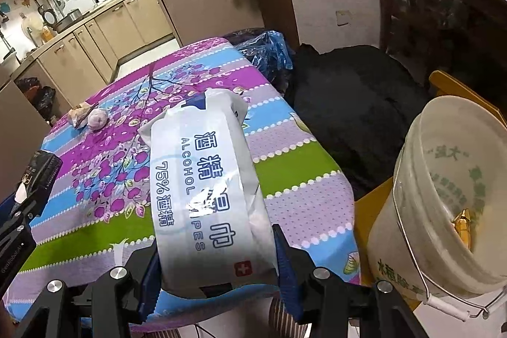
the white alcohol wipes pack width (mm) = 49
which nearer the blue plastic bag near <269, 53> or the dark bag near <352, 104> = dark bag
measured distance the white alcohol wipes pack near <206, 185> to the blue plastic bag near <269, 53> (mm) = 937
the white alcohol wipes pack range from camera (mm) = 100
